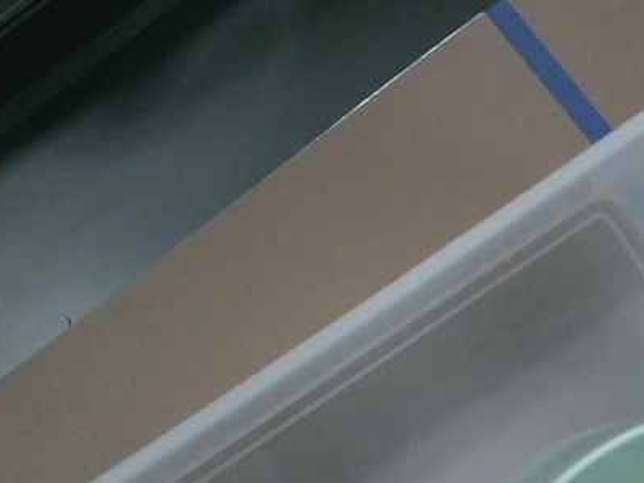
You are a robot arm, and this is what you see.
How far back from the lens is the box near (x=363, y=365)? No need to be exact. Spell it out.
Twenty-eight centimetres
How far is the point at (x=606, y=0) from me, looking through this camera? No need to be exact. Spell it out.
Twenty-nine centimetres
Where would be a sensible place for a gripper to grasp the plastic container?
By its raised rim
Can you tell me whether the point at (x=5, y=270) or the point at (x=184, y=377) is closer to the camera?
The point at (x=184, y=377)
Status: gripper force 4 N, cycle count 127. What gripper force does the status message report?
The reported gripper force is 4 N.
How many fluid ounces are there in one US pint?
There are 16 US fluid ounces in one US pint.
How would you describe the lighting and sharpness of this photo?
Dim and slightly soft
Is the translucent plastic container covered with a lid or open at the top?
The container is open at the top.
